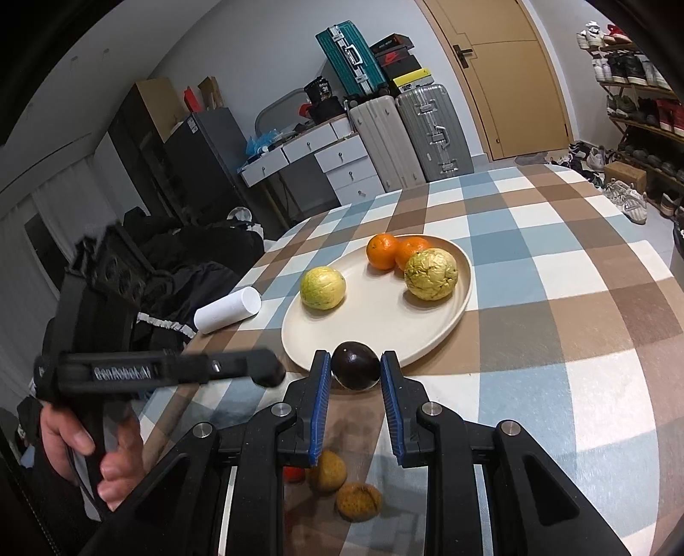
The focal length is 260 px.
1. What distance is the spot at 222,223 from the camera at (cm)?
Approximately 101.8 centimeters
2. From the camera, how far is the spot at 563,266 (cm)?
Approximately 20.4 centimeters
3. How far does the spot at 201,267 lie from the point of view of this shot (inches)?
Approximately 28.2 inches
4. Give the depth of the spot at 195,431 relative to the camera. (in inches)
Approximately 2.5 inches
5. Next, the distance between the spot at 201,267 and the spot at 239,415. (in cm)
Approximately 63.8 centimeters
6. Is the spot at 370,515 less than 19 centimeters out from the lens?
Yes
